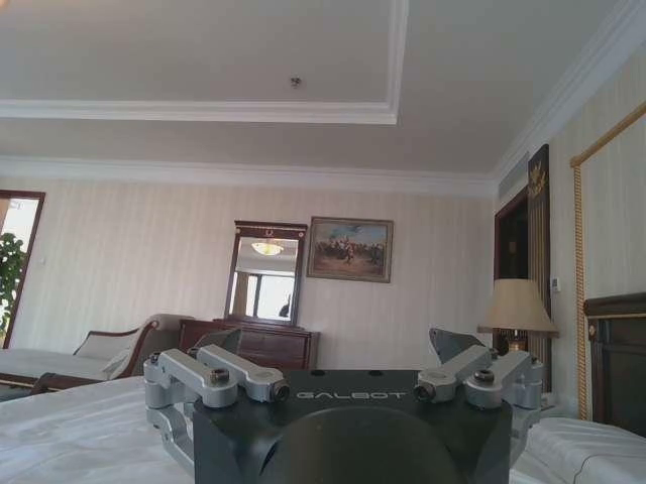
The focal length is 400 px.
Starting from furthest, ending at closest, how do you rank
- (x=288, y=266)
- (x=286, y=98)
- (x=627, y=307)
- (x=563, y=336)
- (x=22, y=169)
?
(x=22, y=169)
(x=288, y=266)
(x=286, y=98)
(x=563, y=336)
(x=627, y=307)

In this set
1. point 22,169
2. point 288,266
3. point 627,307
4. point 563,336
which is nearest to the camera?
point 627,307

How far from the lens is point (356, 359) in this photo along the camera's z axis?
11.429ft

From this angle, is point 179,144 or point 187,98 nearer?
point 187,98

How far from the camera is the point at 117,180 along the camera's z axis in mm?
4157

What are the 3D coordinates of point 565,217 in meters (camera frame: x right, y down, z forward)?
(1.368, -0.152, 2.185)

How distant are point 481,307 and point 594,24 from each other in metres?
2.236

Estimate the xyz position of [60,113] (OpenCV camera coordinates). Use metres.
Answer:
(-2.157, -1.093, 3.264)

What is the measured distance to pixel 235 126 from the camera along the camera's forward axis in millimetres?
3172

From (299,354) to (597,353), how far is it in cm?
201.3

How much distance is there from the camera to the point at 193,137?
3.439m

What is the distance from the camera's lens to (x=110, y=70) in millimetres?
2742

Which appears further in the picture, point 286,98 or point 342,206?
point 342,206

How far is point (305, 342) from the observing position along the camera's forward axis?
3.135 m

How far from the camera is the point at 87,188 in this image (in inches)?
164.69

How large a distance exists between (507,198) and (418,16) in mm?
1877

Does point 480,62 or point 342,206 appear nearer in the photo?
point 480,62

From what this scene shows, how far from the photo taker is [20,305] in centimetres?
398.8

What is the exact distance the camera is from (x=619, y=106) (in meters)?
1.757

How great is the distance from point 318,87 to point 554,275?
1919 mm

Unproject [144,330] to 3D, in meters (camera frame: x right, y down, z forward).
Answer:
(-1.357, 0.668, 3.069)

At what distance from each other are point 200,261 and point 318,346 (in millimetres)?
1405

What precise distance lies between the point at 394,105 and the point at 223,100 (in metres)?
1.280
